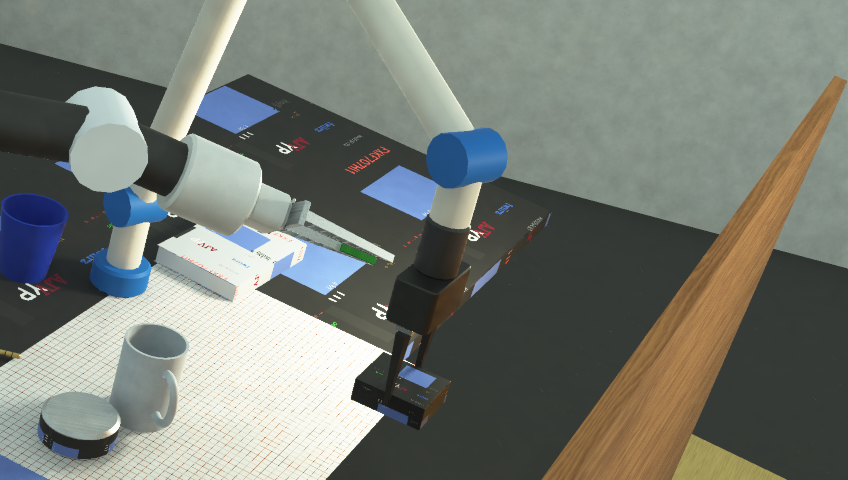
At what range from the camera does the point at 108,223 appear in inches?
84.77

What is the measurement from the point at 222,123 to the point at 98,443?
3.161 feet

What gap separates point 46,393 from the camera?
1.770 m

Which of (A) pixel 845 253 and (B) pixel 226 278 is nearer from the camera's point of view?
(B) pixel 226 278

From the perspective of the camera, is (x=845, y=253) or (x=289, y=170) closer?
(x=289, y=170)

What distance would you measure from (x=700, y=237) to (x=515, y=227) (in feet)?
8.924

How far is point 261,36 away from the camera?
4.886 metres

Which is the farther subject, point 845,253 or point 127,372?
point 845,253

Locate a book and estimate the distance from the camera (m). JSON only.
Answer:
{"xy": [229, 258], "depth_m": 2.110}

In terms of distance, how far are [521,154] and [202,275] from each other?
3.077 metres

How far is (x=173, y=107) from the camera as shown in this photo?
6.109 feet

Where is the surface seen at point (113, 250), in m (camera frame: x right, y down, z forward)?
(-0.391, 0.013, 1.981)

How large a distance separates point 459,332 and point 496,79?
113.1 cm

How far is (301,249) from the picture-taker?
2.200m

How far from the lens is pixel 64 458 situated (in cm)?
167.8

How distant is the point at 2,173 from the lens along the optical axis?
416.0cm

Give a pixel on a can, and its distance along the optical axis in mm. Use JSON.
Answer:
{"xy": [78, 426], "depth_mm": 1675}

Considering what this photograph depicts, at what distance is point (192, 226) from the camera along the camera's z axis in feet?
7.266

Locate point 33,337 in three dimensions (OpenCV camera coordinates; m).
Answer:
(-0.462, 0.115, 1.861)
